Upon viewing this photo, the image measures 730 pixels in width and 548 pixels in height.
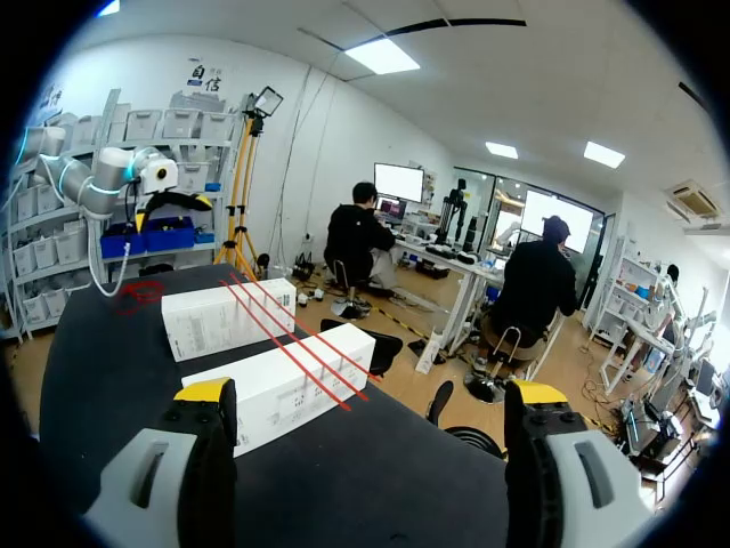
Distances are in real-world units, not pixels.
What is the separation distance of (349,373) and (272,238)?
2670mm

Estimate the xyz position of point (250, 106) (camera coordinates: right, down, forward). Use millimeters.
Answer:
(-902, -1290, 1284)

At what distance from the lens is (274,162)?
2.299 meters

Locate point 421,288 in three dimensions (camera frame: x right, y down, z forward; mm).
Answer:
(714, 125, 3361)

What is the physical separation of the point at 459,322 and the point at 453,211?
2.437m

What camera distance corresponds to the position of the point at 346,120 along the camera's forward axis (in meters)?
2.745

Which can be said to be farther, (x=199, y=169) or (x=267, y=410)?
(x=199, y=169)

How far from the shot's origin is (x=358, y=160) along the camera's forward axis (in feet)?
10.526

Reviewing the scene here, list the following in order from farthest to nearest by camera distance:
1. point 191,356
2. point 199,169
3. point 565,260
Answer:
point 199,169, point 565,260, point 191,356

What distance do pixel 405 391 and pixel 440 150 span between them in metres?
5.115

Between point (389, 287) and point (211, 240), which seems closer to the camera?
point (211, 240)

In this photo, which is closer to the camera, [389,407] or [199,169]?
[389,407]

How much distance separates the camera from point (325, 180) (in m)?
2.939

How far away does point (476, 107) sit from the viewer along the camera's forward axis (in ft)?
7.849

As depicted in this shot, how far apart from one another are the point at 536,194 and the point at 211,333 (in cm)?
215.4

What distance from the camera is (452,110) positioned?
2719 mm

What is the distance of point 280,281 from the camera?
0.487m

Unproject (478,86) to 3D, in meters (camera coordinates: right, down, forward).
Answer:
(1.190, -2.138, 1.817)

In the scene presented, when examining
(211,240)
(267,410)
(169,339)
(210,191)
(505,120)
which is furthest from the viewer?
(505,120)

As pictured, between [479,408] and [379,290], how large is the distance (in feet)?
6.083

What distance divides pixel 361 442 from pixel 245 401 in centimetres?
18.1

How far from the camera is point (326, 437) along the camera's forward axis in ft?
0.944

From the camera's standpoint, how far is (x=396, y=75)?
209.4 centimetres
